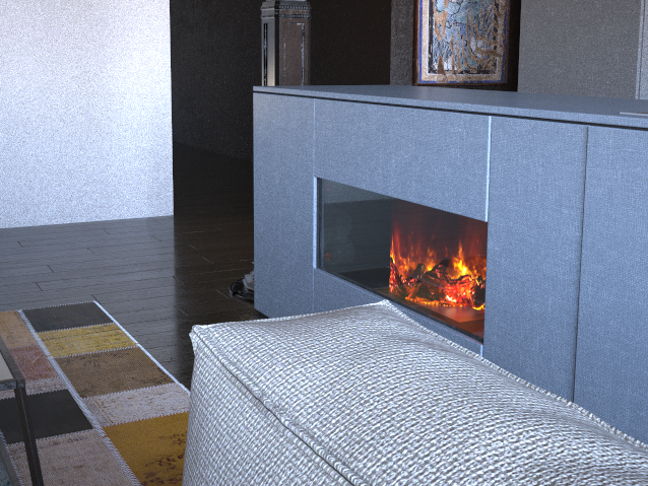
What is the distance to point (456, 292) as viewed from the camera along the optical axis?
2.25 metres

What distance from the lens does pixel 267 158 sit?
316cm

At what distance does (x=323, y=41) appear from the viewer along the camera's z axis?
22.0 feet

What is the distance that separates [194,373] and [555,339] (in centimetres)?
113

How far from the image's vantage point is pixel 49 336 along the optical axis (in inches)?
120

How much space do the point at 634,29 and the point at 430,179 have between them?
2808 millimetres

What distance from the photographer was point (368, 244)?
2622mm

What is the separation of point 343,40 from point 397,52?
0.65 metres

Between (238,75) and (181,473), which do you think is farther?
(238,75)

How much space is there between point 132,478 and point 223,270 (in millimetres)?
2026

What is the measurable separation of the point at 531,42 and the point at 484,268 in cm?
347

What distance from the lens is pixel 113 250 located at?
4436 millimetres

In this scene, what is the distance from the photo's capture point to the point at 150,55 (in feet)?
16.9

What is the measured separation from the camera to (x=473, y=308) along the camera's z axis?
2.19 metres

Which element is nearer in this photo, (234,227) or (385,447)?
(385,447)

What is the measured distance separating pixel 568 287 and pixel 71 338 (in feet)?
5.89

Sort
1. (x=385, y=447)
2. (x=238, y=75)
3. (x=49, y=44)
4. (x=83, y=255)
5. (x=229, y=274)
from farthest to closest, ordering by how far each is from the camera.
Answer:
1. (x=238, y=75)
2. (x=49, y=44)
3. (x=83, y=255)
4. (x=229, y=274)
5. (x=385, y=447)

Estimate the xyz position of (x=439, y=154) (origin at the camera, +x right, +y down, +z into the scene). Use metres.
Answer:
(0.29, -0.22, 2.23)

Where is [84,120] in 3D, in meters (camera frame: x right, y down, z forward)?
(-1.35, -0.69, 5.06)

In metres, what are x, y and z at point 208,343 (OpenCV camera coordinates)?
(-0.12, 0.11, 0.98)

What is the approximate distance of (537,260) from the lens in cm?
195

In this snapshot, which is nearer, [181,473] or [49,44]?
[181,473]

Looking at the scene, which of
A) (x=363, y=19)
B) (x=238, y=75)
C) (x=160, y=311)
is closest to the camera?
(x=160, y=311)
